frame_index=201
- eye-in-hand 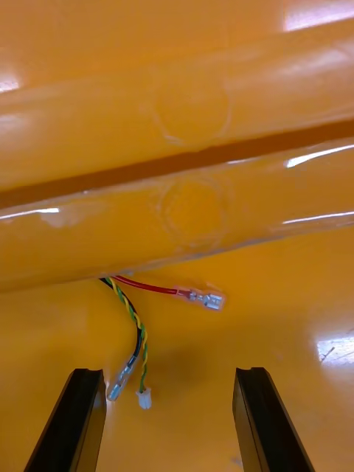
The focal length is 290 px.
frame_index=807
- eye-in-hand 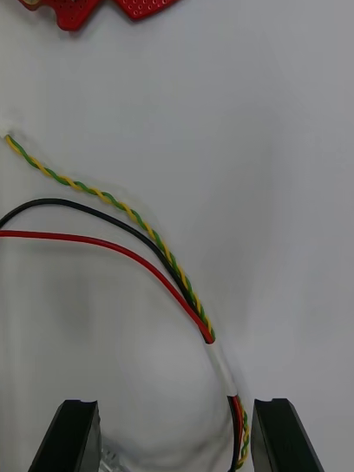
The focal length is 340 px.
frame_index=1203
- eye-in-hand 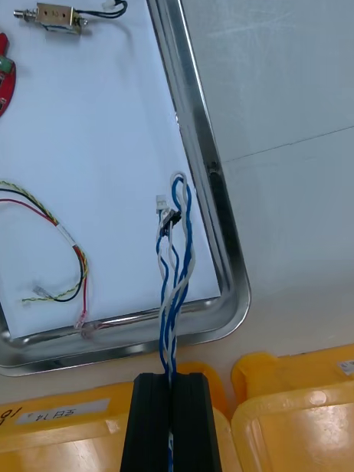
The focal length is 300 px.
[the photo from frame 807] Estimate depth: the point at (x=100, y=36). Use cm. 10.3 cm
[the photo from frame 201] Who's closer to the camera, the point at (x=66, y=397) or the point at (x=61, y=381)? The point at (x=66, y=397)
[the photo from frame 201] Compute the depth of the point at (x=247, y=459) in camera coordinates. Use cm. 8.5 cm
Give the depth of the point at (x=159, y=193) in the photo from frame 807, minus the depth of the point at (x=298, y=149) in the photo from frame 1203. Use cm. -13.3 cm
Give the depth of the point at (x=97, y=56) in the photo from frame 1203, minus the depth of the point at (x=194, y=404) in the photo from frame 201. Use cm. 10.7 cm
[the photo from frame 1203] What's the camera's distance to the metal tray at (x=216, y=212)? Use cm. 23.0 cm
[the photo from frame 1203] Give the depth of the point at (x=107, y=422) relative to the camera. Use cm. 23.1 cm
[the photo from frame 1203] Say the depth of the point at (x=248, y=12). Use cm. 23.1 cm
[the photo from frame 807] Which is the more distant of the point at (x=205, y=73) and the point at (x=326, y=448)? The point at (x=326, y=448)
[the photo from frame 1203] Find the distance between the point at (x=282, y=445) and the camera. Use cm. 29.4 cm
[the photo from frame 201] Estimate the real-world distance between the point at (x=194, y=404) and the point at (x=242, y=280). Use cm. 6.5 cm
